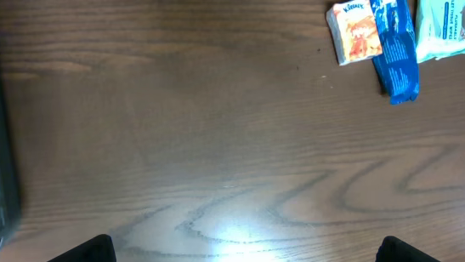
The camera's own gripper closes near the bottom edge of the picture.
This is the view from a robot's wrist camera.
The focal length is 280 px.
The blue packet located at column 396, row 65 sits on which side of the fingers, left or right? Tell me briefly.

My answer: right.

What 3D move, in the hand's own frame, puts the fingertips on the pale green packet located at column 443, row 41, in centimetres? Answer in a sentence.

That's 27.1 cm to the right, 4.7 cm up and 33.2 cm forward.

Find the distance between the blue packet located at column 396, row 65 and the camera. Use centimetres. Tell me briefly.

I'd estimate 35.3 cm.

